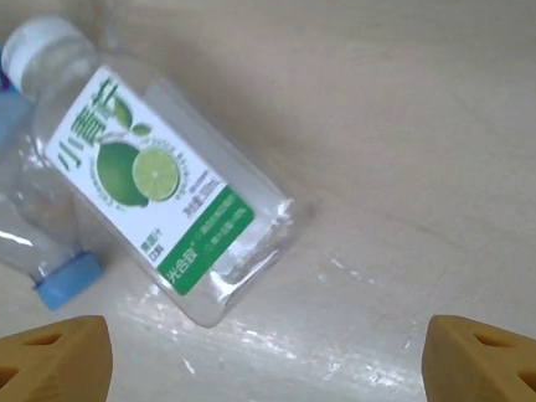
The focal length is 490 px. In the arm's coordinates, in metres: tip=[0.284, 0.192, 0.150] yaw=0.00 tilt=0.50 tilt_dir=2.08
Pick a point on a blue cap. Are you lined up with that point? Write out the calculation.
Blue cap: at (70, 281)
Spot straight below the gripper: (346, 226)
Offset right in the picture ~ -0.133 m
Offset up in the picture ~ -0.030 m
Picture right, in the arm's axes = (cos(yaw), sin(yaw)) = (cos(0.00), sin(0.00)) = (1.000, 0.000)
Picture up, in the arm's axes = (-sin(yaw), cos(yaw)) = (0.000, 1.000)
Move = offset right * picture right + offset up * picture up = -0.133 * (1.000, 0.000) + (-0.030) * (0.000, 1.000) = (-0.133, -0.030) m
Goal = tip + move = (0.284, 0.192) + (-0.133, -0.030) = (0.151, 0.162) m
Length of the move = sqrt((-0.133)**2 + (-0.030)**2) = 0.136 m
Lined up (within 0.02 m)? 0.136 >= 0.02, so no
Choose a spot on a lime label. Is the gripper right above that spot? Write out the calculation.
Lime label: at (149, 184)
Spot straight below the gripper: (346, 226)
Offset right in the picture ~ -0.078 m
Offset up in the picture ~ 0.021 m
Picture right, in the arm's axes = (cos(yaw), sin(yaw)) = (cos(0.00), sin(0.00)) = (1.000, 0.000)
Picture up, in the arm's axes = (-sin(yaw), cos(yaw)) = (0.000, 1.000)
Move = offset right * picture right + offset up * picture up = -0.078 * (1.000, 0.000) + 0.021 * (0.000, 1.000) = (-0.078, 0.021) m
Goal = tip + move = (0.284, 0.192) + (-0.078, 0.021) = (0.206, 0.213) m
Length of the move = sqrt((-0.078)**2 + 0.021**2) = 0.081 m
Lined up (within 0.02 m)? 0.081 >= 0.02, so no
